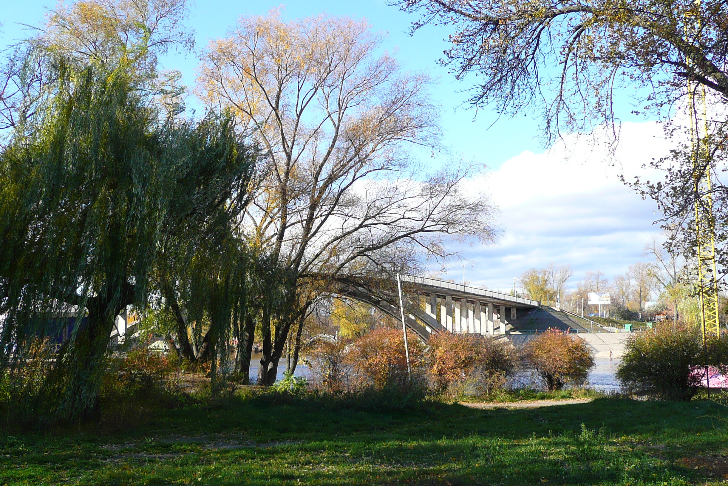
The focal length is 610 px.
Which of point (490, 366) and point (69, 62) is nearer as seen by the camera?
point (69, 62)

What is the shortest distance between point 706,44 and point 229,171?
28.6 feet

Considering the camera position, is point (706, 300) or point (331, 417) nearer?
point (331, 417)

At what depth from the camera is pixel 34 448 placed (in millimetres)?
9518

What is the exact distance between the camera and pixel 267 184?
22.4 meters

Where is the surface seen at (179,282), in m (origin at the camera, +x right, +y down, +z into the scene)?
(-3.65, 0.78, 12.02)

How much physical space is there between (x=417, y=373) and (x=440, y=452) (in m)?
9.93

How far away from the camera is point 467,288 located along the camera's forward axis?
44.0 meters

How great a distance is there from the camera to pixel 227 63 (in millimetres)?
23133

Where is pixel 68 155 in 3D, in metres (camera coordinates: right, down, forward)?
(-5.14, -1.51, 10.57)

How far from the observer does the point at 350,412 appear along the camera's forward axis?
15.0 meters

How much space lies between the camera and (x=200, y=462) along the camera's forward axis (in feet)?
29.9

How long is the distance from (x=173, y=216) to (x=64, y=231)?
1.90m

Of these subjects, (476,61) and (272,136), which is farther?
(272,136)

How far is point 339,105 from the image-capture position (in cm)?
2366

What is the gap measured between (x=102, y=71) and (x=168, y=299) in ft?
15.1

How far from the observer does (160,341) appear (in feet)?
64.3

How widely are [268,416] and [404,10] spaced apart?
9235mm

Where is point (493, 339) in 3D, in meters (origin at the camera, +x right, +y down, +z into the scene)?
(4.97, 3.71, 23.43)

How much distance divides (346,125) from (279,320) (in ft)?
25.8

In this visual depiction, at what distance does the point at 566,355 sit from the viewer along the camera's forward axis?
2318 cm

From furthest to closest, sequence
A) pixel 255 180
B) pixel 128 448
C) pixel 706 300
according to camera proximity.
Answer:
pixel 706 300 → pixel 255 180 → pixel 128 448

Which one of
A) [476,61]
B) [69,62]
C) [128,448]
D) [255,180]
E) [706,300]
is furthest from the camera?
[706,300]
